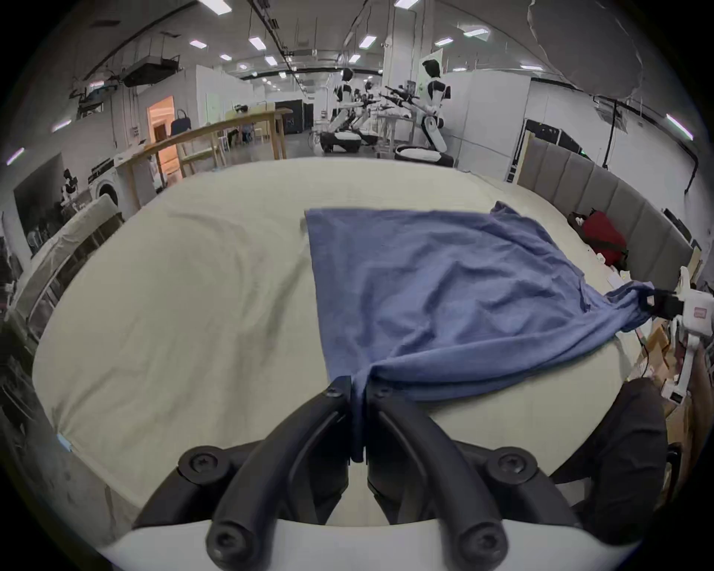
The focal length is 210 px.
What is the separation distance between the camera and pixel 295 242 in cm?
34.3

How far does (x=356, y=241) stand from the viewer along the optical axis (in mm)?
330

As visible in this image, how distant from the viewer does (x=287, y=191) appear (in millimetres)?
527

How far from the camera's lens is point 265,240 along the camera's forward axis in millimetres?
344

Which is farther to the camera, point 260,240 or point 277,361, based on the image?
point 260,240

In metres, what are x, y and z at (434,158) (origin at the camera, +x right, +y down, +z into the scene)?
(0.890, -1.468, 2.048)

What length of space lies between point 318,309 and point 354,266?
0.082 metres

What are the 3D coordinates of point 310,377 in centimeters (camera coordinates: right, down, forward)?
(-4.5, 8.7, 18.6)

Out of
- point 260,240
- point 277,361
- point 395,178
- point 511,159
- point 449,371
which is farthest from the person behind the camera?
point 511,159

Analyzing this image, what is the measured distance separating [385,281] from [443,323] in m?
0.091

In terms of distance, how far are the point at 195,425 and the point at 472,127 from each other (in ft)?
12.067

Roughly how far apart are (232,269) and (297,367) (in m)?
0.194

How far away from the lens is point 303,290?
264mm

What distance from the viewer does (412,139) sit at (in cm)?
376.4

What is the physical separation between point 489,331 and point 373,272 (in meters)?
0.167

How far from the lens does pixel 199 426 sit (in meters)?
0.134

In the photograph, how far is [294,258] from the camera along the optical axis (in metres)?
0.311

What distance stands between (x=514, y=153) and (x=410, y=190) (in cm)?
255.7

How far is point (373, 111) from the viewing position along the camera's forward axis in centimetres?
345.5

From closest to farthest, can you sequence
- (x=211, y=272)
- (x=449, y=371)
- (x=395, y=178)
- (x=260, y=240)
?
(x=449, y=371) → (x=211, y=272) → (x=260, y=240) → (x=395, y=178)

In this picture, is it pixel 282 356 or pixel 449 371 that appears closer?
pixel 449 371

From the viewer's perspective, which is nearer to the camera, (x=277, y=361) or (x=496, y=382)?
(x=496, y=382)

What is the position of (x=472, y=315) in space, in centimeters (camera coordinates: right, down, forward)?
(13.9, 3.5, 23.1)
